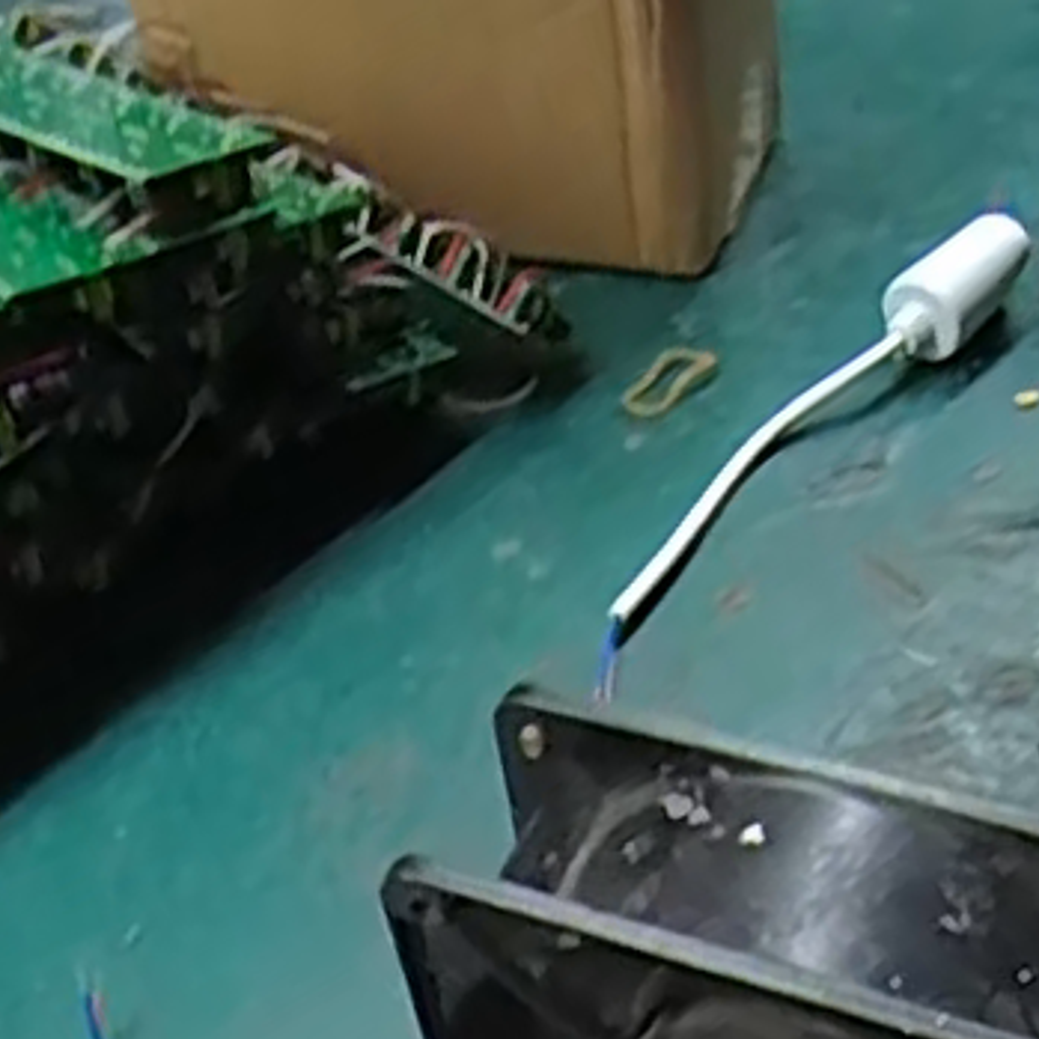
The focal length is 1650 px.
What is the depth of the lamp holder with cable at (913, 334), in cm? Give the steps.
Opposite edges: (601, 648), (1024, 225)
Real size: about 16.7 cm
Apparent size = sqrt((1024 - 601)^2 + (648 - 225)^2) = 598 px
Depth = focal length * real size / apparent size = 1650 * 16.7 / 598 = 46.1 cm
